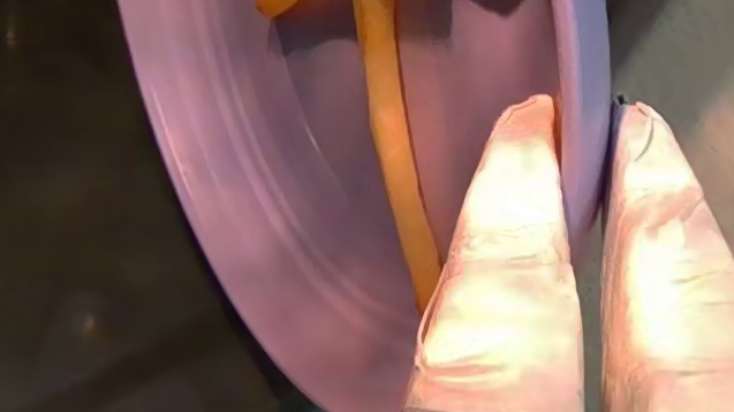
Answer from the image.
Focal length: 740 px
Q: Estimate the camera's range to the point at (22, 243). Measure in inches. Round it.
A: Approximately 12 inches.
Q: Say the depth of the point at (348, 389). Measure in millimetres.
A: Around 202 millimetres.
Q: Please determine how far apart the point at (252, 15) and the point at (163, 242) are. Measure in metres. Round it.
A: About 0.12 metres apart.
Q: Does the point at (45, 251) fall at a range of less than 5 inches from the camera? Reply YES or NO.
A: NO
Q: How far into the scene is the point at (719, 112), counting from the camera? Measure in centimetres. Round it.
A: The camera is 21 centimetres from the point at (719, 112).
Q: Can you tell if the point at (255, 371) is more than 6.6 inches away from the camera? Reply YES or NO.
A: YES
